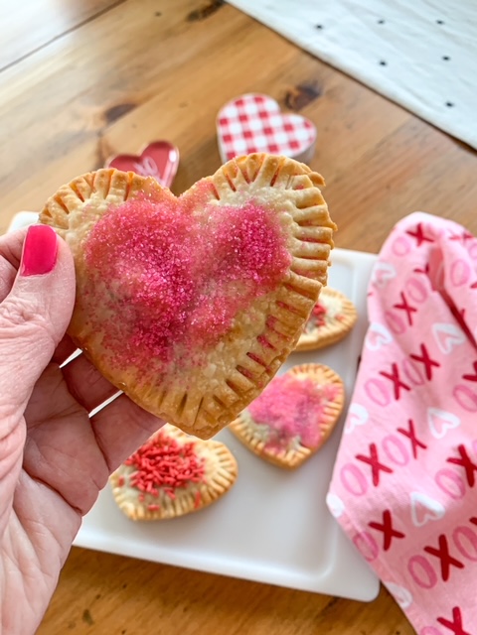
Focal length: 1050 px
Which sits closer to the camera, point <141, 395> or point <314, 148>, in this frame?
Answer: Point <141, 395>.
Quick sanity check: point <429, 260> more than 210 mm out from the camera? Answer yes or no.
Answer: Yes.
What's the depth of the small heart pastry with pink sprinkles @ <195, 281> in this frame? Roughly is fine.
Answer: 333 mm.
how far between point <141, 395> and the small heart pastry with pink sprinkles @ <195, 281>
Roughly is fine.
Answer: 40 mm.
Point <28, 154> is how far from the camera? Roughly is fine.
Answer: 499 mm.
